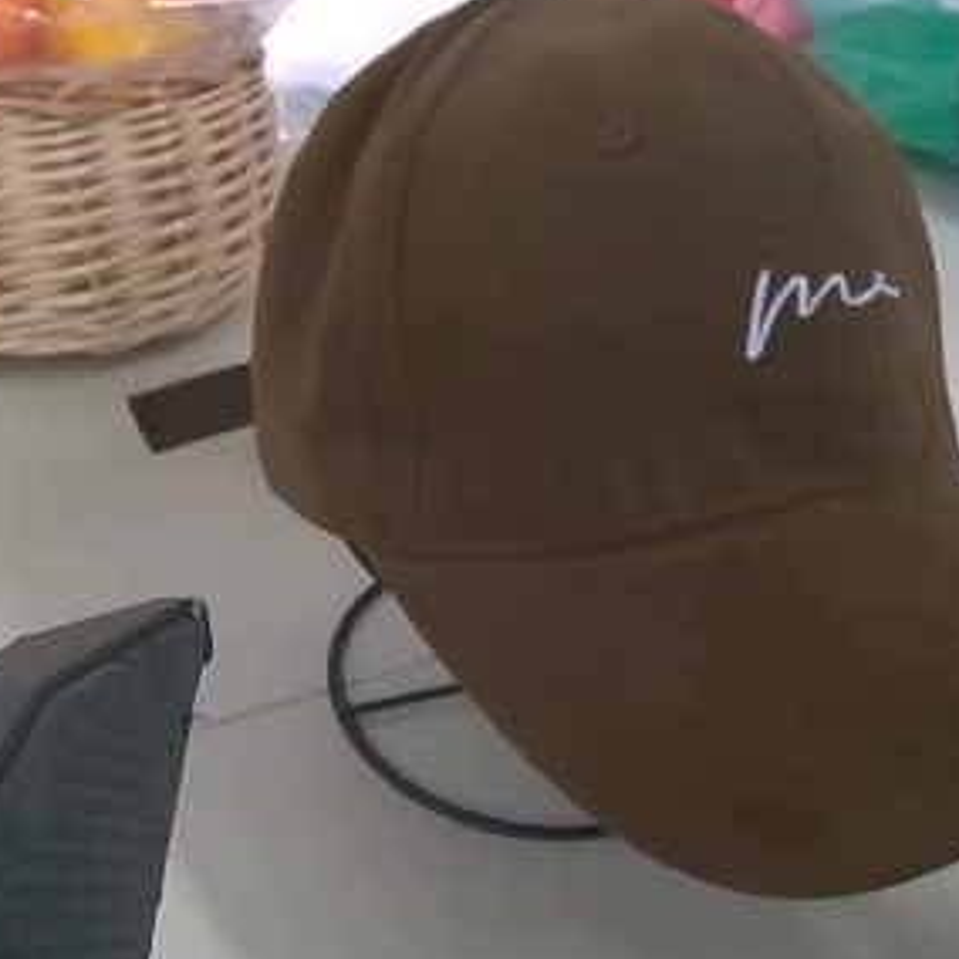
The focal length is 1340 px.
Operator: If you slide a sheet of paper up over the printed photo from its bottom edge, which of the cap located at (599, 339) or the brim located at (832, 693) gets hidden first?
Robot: The brim.
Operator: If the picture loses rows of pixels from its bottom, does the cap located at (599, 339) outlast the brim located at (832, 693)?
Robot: Yes.
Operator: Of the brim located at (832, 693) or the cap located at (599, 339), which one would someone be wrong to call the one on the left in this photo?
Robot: The brim.
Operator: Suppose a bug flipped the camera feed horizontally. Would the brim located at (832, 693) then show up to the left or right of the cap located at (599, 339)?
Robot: Left.
